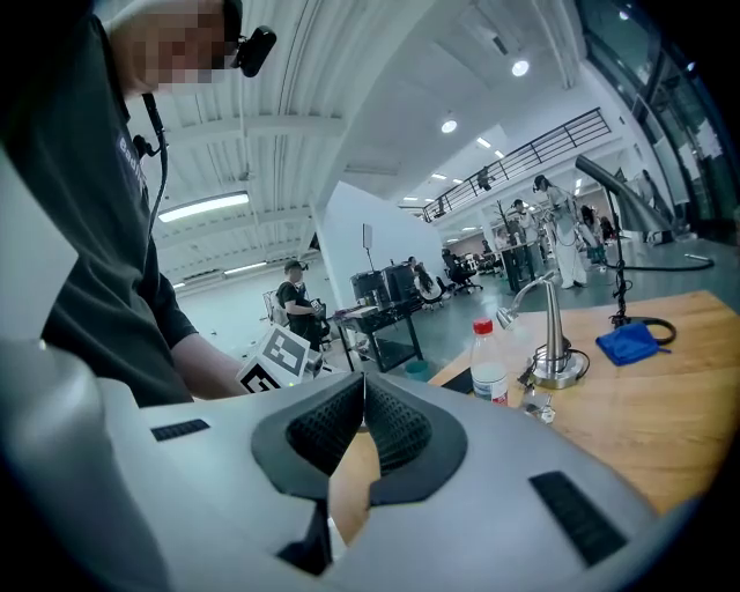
**Question:** Can you measure the surface at <458, 223> to the surface at <317, 150>, in m?
**Answer:** About 4.74 m.

**Question:** Please compute the straight-line distance between the surface at <423, 213> and the surface at <272, 205>. I need it in m.
**Answer:** About 4.15 m.

**Question:** farther from camera: the surface at <317, 150> or the surface at <458, 223>?
**Answer:** The surface at <458, 223>.

**Question:** what's the gap in depth from the surface at <272, 205> to the surface at <423, 213>
I need it in m.
**Answer:** About 2.31 m.

**Question:** The surface at <341, 150> — depth, in m?
**Answer:** About 1.71 m.

**Question:** i need the depth for the surface at <275, 245>
I need it in m.
**Answer:** About 4.08 m.

**Question:** Let me know the depth of the surface at <507, 340>. I need it in m.
**Answer:** About 0.54 m.

